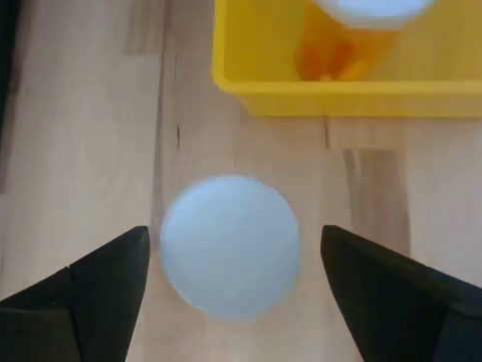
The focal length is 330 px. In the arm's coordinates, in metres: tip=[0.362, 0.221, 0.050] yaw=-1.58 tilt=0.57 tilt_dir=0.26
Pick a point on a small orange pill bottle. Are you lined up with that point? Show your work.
Small orange pill bottle: pixel (351, 24)
Spot straight below the gripper: (240, 241)
Error right in the picture ~ 0.042 m
Error up in the picture ~ 0.075 m
Picture right, in the arm's axes = (cos(yaw), sin(yaw)) = (cos(-1.58), sin(-1.58)) = (-0.009, -1.000)
Picture up, in the arm's axes = (-sin(yaw), cos(yaw)) = (1.000, -0.009)
Move = error right * picture right + error up * picture up = 0.042 * (-0.009, -1.000) + 0.075 * (1.000, -0.009) = (0.075, -0.043) m
New position = tip + move = (0.362, 0.221) + (0.075, -0.043) = (0.437, 0.178) m
Length of the move = sqrt(0.075**2 + (-0.043)**2) = 0.086 m
Lined up (within 0.02 m)? 0.086 >= 0.02, so no
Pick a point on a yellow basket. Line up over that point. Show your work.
Yellow basket: pixel (452, 73)
Spot straight below the gripper: (240, 241)
Error right in the picture ~ 0.111 m
Error up in the picture ~ 0.089 m
Picture right, in the arm's axes = (cos(yaw), sin(yaw)) = (cos(-1.58), sin(-1.58)) = (-0.009, -1.000)
Picture up, in the arm's axes = (-sin(yaw), cos(yaw)) = (1.000, -0.009)
Move = error right * picture right + error up * picture up = 0.111 * (-0.009, -1.000) + 0.089 * (1.000, -0.009) = (0.088, -0.112) m
New position = tip + move = (0.362, 0.221) + (0.088, -0.112) = (0.450, 0.109) m
Length of the move = sqrt(0.088**2 + (-0.112)**2) = 0.142 m
Lined up already (within 0.02 m)? 0.142 >= 0.02, so no
